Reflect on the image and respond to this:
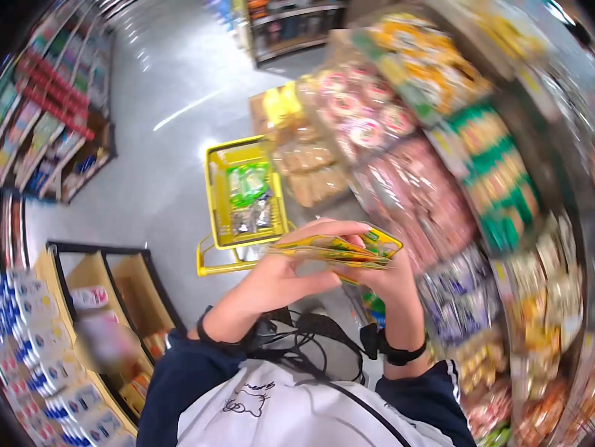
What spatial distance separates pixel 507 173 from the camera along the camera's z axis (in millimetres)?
333

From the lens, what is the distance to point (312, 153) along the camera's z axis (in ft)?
2.519

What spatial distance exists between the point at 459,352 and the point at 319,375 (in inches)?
19.74

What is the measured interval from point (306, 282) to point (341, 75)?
59.6 cm

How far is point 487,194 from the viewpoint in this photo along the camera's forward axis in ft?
1.268

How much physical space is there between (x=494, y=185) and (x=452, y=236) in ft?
0.521

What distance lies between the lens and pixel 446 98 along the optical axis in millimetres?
357

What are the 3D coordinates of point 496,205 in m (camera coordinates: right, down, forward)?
(0.440, -0.047, 0.365)

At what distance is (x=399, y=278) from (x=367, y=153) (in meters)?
0.362

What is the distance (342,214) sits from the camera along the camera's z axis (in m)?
0.787

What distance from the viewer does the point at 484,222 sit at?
35.6 centimetres

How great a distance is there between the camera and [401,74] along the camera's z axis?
367mm

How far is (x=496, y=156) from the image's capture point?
0.342 metres

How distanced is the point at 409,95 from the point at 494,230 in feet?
1.075

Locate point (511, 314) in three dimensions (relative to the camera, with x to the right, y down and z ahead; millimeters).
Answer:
(471, 195, 304)

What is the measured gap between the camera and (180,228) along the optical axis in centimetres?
142.9

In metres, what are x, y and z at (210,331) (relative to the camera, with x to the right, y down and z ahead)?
(-0.110, 0.133, 0.248)
